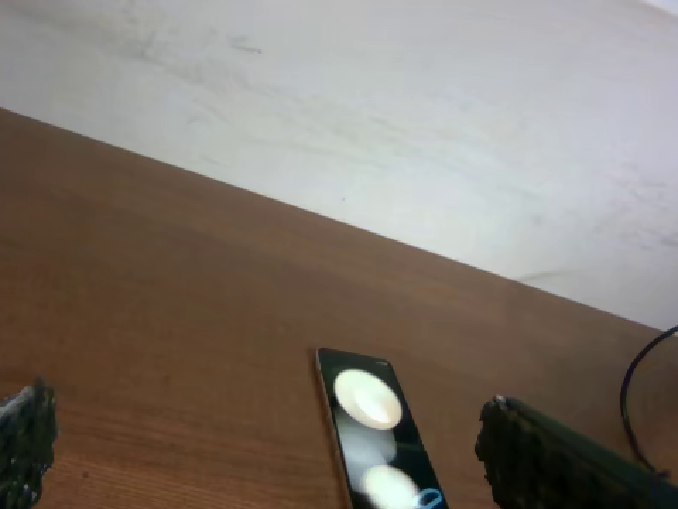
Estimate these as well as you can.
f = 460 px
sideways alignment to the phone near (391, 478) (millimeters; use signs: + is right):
76
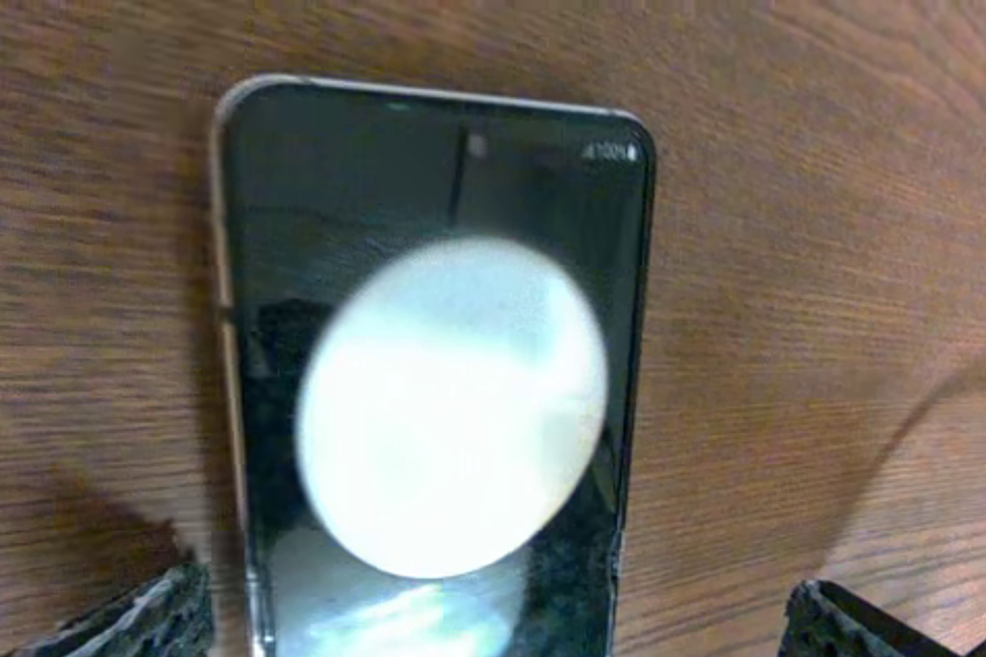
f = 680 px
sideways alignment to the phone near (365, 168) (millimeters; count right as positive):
-19
